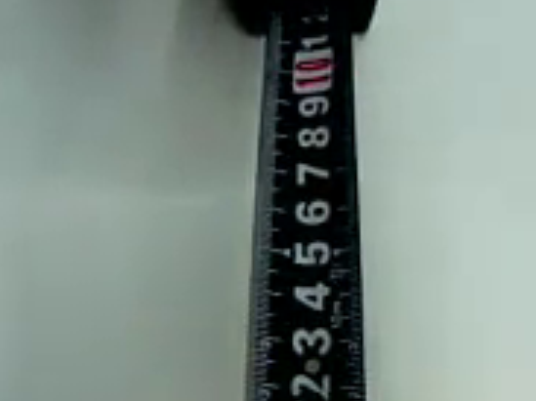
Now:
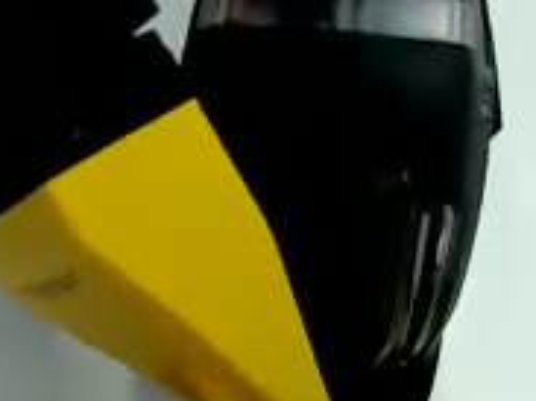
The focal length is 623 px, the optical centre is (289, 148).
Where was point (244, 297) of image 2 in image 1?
out of view
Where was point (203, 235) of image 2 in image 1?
out of view
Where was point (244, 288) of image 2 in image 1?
out of view
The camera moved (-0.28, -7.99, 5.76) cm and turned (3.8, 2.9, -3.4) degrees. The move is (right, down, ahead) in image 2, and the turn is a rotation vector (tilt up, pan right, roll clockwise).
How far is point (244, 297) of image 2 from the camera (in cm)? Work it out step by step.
Match in image 1: out of view, so can't triangulate
Depth: about 6.6 cm
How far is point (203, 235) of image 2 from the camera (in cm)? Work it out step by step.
Match in image 1: out of view, so can't triangulate
Depth: about 6.3 cm
